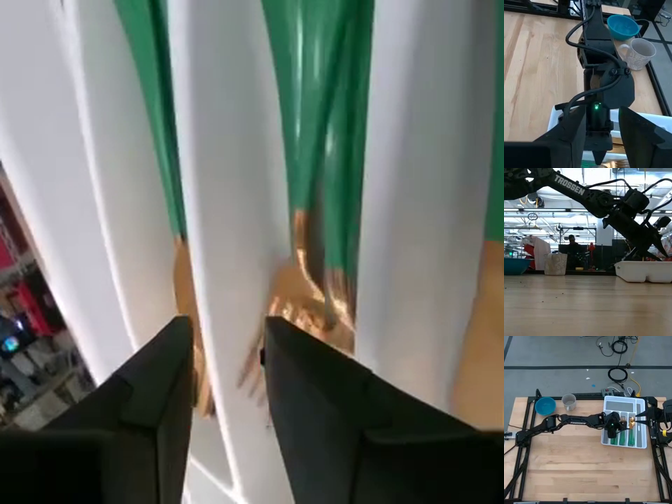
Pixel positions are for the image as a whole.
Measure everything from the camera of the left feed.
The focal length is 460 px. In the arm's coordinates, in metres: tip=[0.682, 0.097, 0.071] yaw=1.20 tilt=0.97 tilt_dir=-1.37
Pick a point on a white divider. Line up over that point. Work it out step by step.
White divider: pixel (219, 167)
Where the gripper would land: (369, 238)
Offset right in the picture: about -0.048 m
Offset up in the picture: about 0.007 m
Picture right, in the arm's axes = (cos(yaw), sin(yaw)) = (cos(1.20), sin(1.20)) = (0.362, 0.932)
Picture up, in the arm's axes = (-sin(yaw), cos(yaw)) = (-0.932, 0.362)
Move = offset right * picture right + offset up * picture up = -0.048 * (0.362, 0.932) + 0.007 * (-0.932, 0.362) = (-0.024, -0.042) m
Target = tip + move = (0.682, 0.097) + (-0.024, -0.042) = (0.658, 0.055) m
Length of the move = sqrt((-0.024)^2 + (-0.042)^2) = 0.048 m
Already lined up (within 0.02 m)? 0.048 >= 0.02, so no
